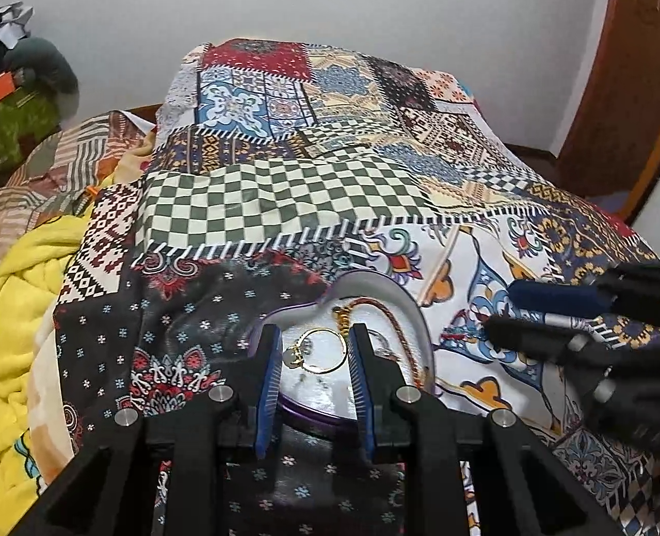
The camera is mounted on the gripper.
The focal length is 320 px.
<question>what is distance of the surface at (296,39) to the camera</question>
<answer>Approx. 1127mm.</answer>
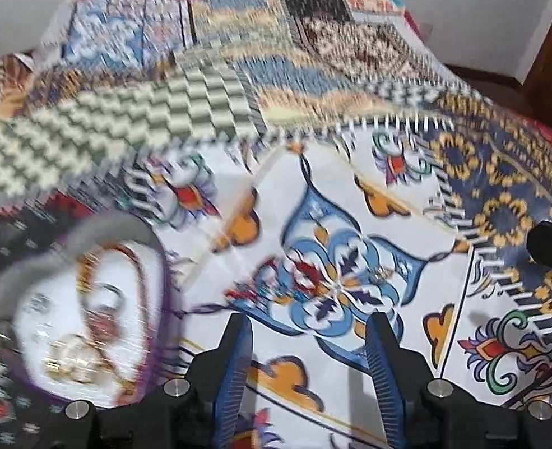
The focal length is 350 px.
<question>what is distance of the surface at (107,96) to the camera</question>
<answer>Approx. 260mm.</answer>
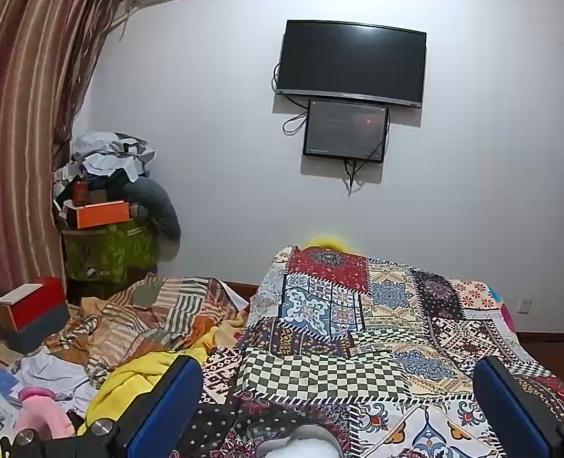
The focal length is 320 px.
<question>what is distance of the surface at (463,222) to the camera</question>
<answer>Approx. 1523mm.</answer>
